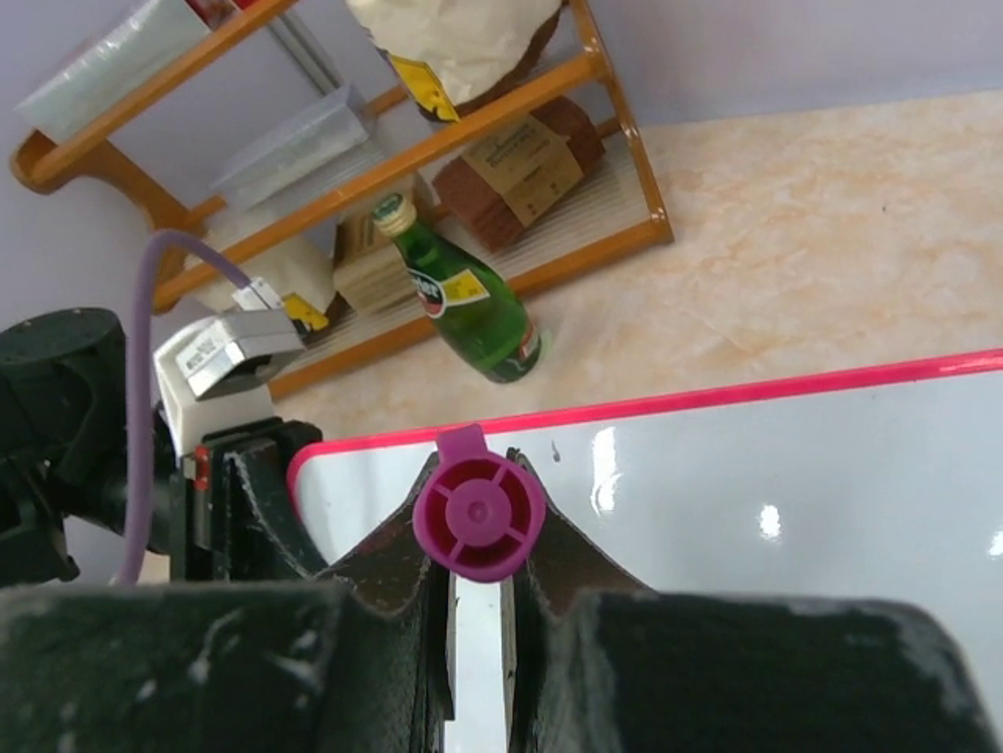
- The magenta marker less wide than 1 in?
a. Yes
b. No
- a
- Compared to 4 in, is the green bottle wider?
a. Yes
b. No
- b
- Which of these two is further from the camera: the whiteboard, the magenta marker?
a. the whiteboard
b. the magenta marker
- a
